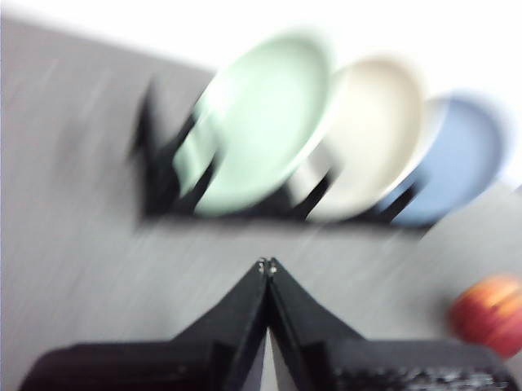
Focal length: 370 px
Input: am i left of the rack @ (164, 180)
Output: No
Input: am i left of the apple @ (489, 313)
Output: Yes
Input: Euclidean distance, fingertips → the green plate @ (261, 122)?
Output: About 26.4 centimeters
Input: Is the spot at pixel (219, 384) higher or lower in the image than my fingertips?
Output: Lower
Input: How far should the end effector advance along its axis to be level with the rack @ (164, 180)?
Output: About 21.6 centimeters
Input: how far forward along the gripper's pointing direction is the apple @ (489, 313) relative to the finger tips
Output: About 18.2 centimeters
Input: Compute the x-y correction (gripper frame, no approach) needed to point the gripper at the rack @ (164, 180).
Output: 9.7 centimeters left, 3.7 centimeters down
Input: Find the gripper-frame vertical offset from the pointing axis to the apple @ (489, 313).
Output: 16.1 centimeters down
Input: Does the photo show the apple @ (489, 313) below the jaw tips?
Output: Yes
